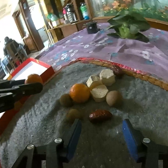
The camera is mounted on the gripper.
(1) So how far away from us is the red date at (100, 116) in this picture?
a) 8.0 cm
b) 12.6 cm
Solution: b
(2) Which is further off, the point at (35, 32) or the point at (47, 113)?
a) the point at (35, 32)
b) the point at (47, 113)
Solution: a
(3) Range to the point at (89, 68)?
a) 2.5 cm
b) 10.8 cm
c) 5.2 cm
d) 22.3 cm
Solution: d
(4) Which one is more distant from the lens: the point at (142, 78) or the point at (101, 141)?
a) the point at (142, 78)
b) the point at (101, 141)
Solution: a
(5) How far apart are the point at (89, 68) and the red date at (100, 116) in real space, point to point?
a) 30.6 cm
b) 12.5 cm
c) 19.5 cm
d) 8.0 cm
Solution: b
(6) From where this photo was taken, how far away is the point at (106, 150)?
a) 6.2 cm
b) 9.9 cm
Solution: b
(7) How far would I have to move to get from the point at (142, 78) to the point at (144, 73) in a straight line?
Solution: 1.6 cm
